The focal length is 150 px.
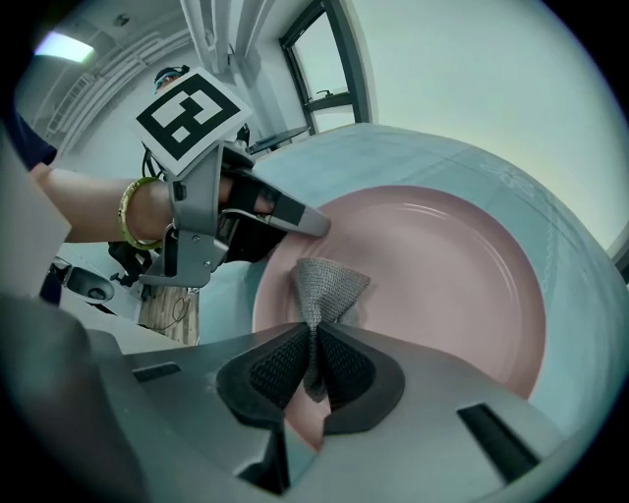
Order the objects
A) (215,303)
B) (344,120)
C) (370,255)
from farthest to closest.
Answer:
(344,120) > (215,303) > (370,255)

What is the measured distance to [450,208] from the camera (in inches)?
5.29

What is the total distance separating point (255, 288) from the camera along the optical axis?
17.5 centimetres

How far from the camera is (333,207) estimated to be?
169mm

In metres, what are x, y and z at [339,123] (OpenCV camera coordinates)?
(0.243, -1.201, 1.155)

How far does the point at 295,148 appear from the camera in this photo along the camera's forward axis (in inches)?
20.58

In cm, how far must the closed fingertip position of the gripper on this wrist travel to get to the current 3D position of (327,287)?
3.0

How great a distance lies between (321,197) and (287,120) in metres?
1.86

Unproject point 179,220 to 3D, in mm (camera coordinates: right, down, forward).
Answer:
(-97, -21, 84)

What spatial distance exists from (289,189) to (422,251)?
10.73 inches

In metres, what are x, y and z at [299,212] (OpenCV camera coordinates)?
(-0.014, -0.033, 0.133)

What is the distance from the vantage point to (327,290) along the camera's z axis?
11.6 centimetres

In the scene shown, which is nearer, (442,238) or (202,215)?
(202,215)

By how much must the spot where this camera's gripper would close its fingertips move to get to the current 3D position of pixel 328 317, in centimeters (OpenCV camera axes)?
(1.9, 0.3, 0.7)

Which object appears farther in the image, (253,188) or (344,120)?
(344,120)

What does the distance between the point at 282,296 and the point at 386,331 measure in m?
0.10

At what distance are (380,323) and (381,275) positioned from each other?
4.7cm

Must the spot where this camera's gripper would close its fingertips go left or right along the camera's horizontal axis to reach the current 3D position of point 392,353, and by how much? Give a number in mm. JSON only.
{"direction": "right", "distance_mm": 43}

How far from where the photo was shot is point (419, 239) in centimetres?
14.8

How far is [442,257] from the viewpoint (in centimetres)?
12.8

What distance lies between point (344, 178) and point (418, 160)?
0.17m

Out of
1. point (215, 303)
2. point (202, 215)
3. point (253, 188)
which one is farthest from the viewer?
point (215, 303)

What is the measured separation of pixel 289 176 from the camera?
352mm

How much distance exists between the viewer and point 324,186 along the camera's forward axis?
27.5cm

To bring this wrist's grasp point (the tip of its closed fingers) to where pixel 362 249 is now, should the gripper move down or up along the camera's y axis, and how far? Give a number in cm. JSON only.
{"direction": "up", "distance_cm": 5.3}

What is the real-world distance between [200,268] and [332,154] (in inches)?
16.44

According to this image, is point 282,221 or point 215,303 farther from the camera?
point 215,303
